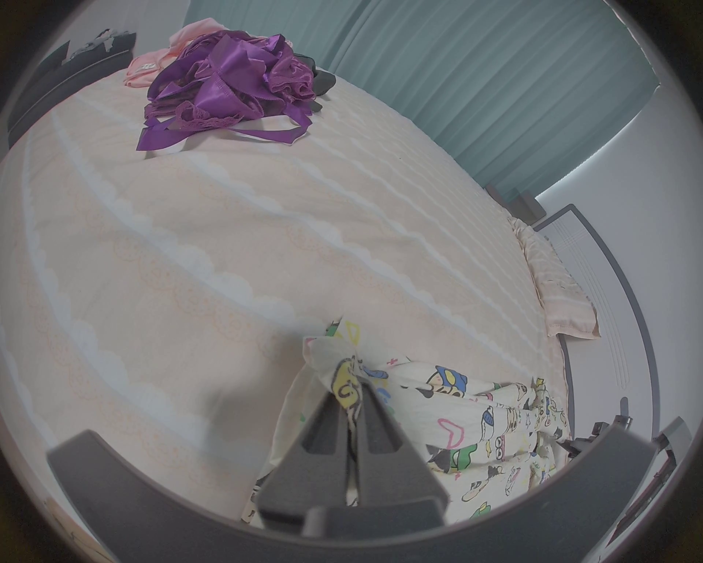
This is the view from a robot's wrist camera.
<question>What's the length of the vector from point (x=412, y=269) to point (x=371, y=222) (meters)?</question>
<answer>It's about 0.06 meters.</answer>
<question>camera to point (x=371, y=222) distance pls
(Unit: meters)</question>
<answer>About 0.19 meters.</answer>
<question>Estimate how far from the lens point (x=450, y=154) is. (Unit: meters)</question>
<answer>Approximately 1.08 meters.</answer>
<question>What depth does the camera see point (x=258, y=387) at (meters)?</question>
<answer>Roughly 0.09 meters from the viewpoint.</answer>
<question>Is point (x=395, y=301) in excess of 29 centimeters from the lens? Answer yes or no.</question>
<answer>No</answer>
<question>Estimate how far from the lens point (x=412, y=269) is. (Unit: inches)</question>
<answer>I'd say 7 inches.</answer>
